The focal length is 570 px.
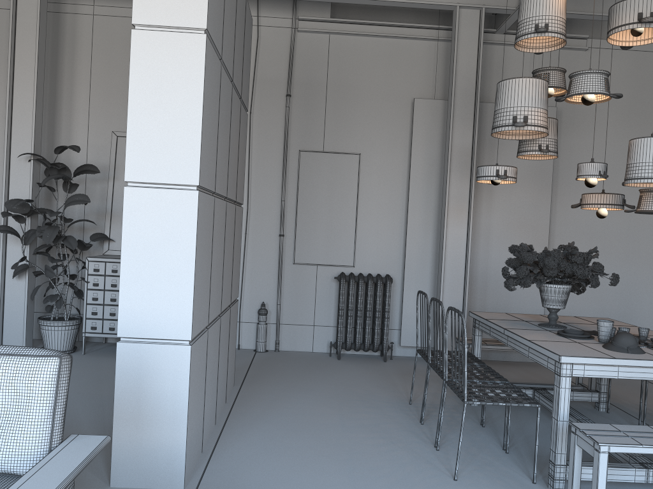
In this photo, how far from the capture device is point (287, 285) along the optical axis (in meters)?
6.62

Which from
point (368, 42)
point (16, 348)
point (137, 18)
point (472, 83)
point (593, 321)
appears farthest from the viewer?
point (368, 42)

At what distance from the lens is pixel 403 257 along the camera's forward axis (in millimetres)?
6659

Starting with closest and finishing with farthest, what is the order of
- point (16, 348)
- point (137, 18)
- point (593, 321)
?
point (16, 348) → point (137, 18) → point (593, 321)

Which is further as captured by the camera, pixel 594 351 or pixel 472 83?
pixel 472 83

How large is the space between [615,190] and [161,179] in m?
5.72

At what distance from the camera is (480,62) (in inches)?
234

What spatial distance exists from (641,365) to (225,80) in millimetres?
3013

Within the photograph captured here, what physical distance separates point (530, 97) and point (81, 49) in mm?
5046

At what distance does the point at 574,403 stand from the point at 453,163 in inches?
104

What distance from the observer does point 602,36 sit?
7.14 meters

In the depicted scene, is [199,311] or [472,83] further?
[472,83]

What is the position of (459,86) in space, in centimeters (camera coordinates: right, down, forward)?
(141, -168, 601)

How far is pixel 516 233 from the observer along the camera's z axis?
6521mm

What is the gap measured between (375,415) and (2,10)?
6.06 m

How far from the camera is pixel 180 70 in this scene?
2955 millimetres

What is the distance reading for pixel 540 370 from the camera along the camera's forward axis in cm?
633

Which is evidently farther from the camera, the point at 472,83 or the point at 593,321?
the point at 472,83

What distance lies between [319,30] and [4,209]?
3.91m

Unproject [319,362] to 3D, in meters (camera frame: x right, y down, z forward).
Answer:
(-0.08, 1.28, 6.12)

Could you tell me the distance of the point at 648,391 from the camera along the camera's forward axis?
565 centimetres

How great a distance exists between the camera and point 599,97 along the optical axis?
3917 mm

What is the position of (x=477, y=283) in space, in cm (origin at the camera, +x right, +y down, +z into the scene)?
(175, 44, 652)
